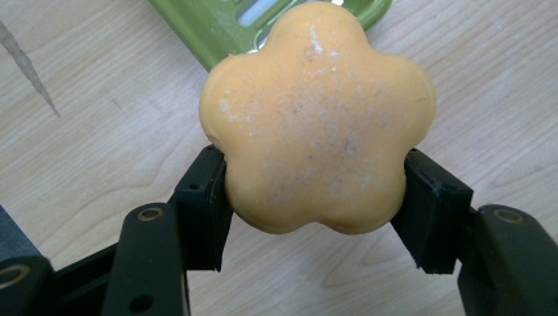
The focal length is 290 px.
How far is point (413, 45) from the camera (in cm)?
15.8
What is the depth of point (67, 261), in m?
0.190
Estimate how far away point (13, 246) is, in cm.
19.1
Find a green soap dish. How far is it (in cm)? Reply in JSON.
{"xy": [221, 28], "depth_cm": 14.9}
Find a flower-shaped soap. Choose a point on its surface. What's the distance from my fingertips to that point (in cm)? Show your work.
Where the fingertips would meet: pixel (304, 163), depth ≈ 11.2 cm
Flower-shaped soap: pixel (319, 105), depth ≈ 7.3 cm
Forward = object depth − fingertip depth = 7.3 − 11.2 = -3.9 cm
Right of the fingertips ≈ 0.0 cm
Down from the fingertips ≈ -1.5 cm
Straight-line distance = √(forward² + right² + down²) = √((-3.9)² + 0.0² + (-1.5)²) = 4.2 cm
